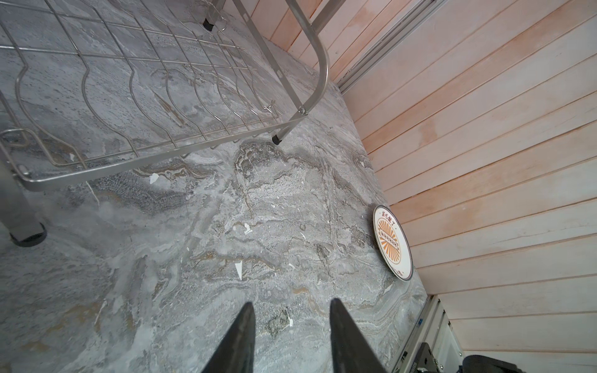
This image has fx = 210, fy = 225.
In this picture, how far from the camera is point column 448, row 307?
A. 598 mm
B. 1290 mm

A. 598 mm

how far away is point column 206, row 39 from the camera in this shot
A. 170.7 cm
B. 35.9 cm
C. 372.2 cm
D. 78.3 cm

B. 35.9 cm

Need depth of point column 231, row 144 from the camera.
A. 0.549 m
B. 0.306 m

B. 0.306 m

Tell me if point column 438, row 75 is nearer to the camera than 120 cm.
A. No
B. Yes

B. Yes

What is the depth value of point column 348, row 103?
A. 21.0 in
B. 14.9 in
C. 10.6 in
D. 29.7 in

D. 29.7 in

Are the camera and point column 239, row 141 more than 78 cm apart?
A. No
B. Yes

A. No

